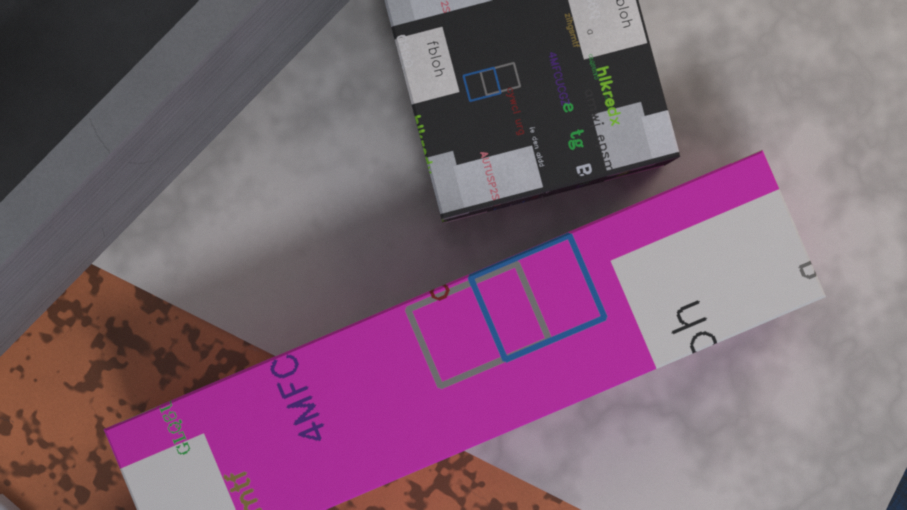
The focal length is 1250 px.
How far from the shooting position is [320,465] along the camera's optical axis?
1.179 feet

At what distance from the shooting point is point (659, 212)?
1.185 ft

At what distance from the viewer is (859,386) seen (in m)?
0.396

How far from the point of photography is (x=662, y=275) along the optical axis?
0.361 metres

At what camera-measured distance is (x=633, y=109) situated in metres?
0.370

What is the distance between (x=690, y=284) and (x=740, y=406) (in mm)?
57

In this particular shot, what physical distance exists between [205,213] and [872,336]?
21.5 cm

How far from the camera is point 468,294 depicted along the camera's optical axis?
1.183ft

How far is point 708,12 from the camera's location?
399 mm

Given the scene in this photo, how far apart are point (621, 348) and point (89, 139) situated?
15.8 centimetres

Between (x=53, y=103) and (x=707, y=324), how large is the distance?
21.3cm

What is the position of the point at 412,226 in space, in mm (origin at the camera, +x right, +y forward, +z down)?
(-13, 397, -9)

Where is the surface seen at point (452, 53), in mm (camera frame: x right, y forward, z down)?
(0, 370, -60)

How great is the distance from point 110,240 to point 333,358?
0.087 m

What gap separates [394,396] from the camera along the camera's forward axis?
0.360 meters

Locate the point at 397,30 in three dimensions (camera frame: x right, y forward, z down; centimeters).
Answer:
(-1.7, 37.1, -6.6)

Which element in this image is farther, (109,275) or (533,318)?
(109,275)

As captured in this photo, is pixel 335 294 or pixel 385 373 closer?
pixel 385 373

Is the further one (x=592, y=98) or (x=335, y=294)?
(x=335, y=294)

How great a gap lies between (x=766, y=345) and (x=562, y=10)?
4.88 inches

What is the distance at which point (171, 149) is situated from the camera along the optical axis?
0.367m
